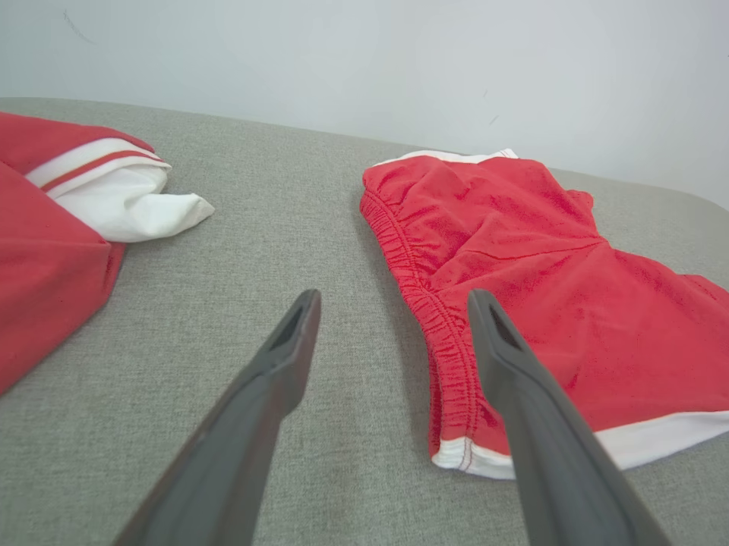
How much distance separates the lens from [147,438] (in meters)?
0.159

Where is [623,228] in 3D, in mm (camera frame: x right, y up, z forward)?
(268, 46, 367)

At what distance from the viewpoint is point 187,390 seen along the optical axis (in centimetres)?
17.3

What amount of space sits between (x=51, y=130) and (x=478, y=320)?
217 millimetres

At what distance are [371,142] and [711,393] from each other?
1.173 ft

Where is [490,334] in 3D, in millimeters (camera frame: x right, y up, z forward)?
(30, -14, 87)

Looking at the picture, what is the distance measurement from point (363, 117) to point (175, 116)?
27.2 centimetres

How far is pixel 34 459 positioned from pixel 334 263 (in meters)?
0.161

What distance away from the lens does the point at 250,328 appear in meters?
0.197

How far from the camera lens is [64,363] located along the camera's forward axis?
0.170 m

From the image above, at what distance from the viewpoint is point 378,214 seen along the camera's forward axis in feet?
0.786

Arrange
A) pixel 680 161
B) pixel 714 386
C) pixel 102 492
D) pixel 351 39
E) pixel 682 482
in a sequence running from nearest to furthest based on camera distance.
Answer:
pixel 102 492 < pixel 682 482 < pixel 714 386 < pixel 351 39 < pixel 680 161

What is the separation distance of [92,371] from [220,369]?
0.176 ft

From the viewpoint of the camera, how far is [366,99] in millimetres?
529

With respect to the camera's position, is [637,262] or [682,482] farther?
[637,262]

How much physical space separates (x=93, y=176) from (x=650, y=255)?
0.437 metres

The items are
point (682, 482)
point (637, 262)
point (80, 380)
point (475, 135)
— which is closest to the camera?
point (80, 380)

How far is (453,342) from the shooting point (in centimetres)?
17.0

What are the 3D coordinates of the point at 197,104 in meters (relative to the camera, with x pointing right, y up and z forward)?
(-0.225, 0.228, 0.507)

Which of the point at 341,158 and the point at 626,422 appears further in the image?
the point at 341,158

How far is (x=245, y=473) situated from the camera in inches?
2.54

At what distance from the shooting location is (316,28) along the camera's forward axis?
46.0 cm

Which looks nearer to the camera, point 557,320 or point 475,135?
point 557,320
